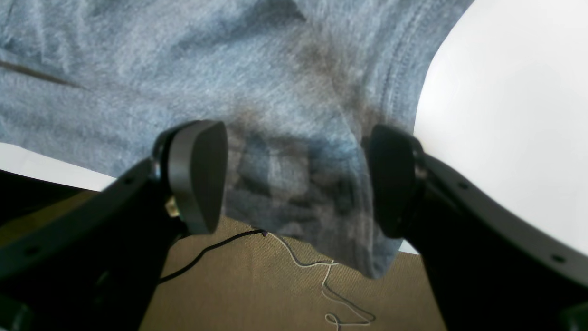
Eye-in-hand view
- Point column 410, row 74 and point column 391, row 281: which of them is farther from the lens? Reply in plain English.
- Of point column 410, row 74 and point column 391, row 281, the camera is farther from point column 391, row 281.
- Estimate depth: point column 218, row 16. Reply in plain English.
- As far as I can tell, point column 218, row 16 is 15.3 cm from the camera.
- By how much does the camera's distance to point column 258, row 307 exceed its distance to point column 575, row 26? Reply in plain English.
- The difference in camera distance, point column 258, row 307 minus point column 575, row 26, is 107.7 cm.
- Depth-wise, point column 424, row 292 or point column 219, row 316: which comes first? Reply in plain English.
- From the camera's viewpoint, the closer of point column 424, row 292 and point column 219, row 316 is point column 424, row 292.
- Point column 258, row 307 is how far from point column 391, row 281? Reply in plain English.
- The segment joining point column 391, row 281 and point column 258, row 307 has a length of 61.1 cm.
